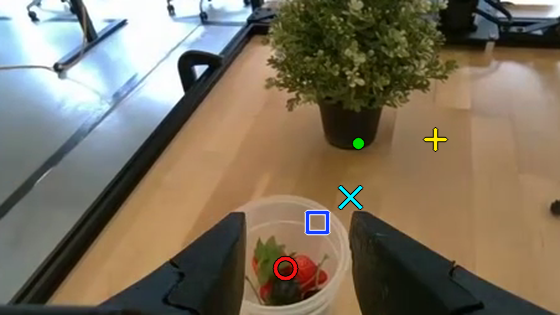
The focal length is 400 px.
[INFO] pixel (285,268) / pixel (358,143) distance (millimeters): 213
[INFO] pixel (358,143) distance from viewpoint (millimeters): 497
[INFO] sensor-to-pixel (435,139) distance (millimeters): 505
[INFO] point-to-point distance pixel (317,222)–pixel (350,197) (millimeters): 122
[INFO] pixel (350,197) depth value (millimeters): 443
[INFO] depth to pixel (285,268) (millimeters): 341
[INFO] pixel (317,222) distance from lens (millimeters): 330
